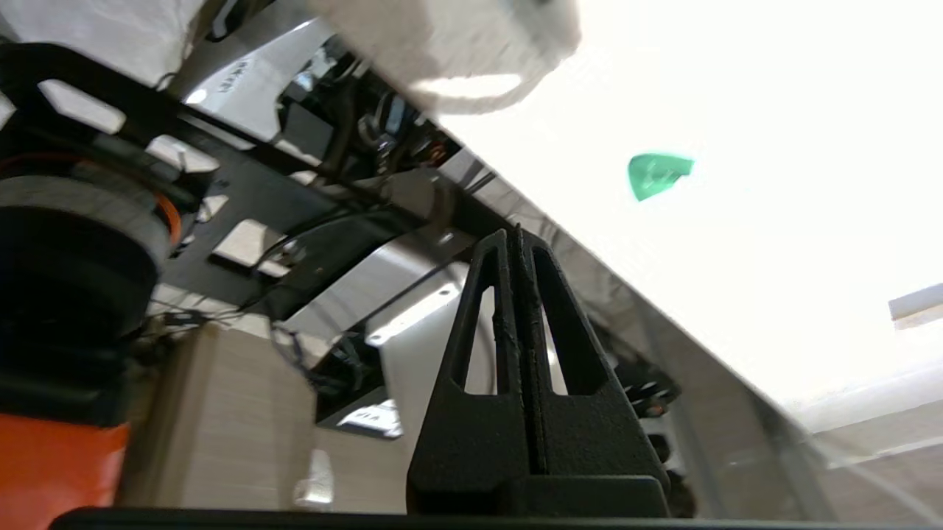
From this photo, how wide is the green label (inches)?
~1.1 inches
How far from the camera would you say the green label is (inches)?
~9.0 inches
